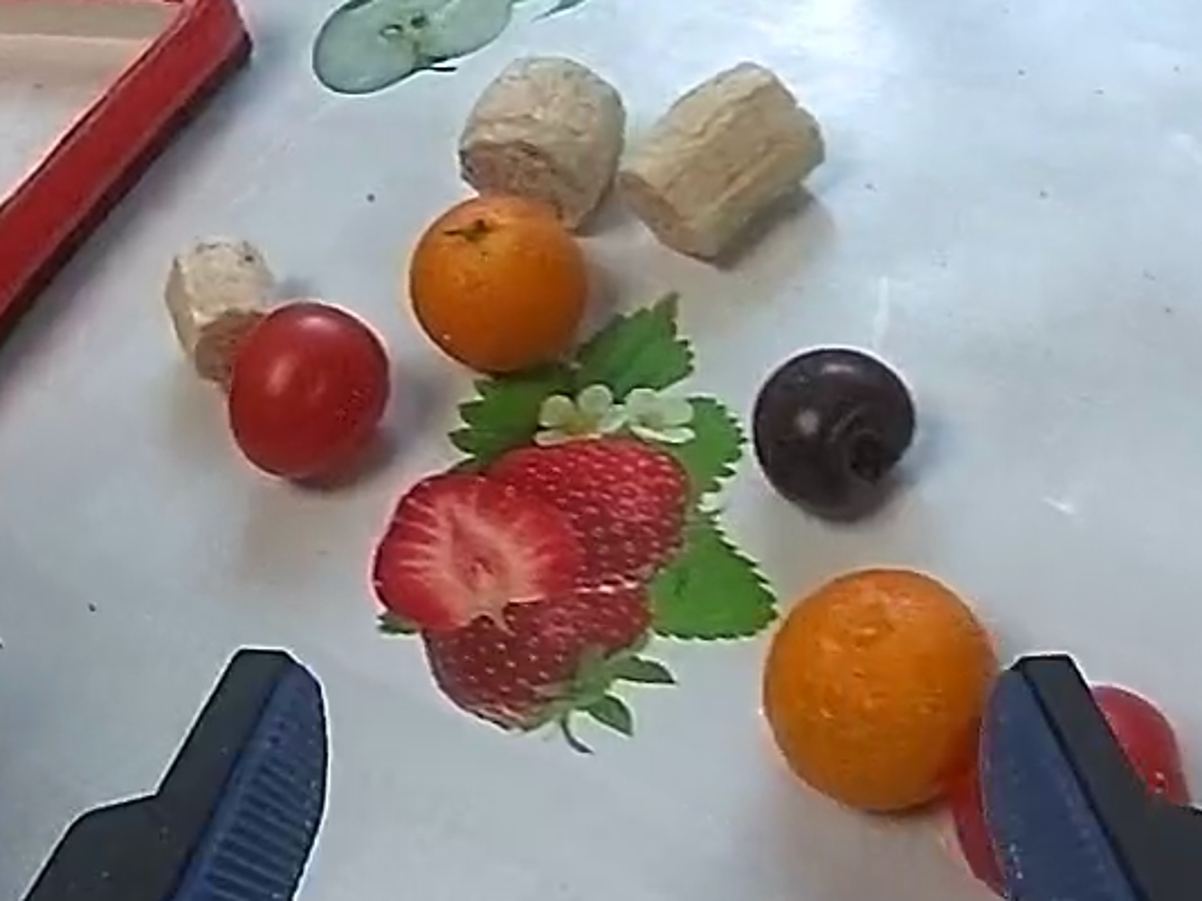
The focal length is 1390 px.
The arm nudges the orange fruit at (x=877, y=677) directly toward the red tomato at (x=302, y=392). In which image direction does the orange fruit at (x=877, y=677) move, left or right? Left
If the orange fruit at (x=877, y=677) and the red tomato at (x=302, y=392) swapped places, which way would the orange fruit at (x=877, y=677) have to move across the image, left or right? Left
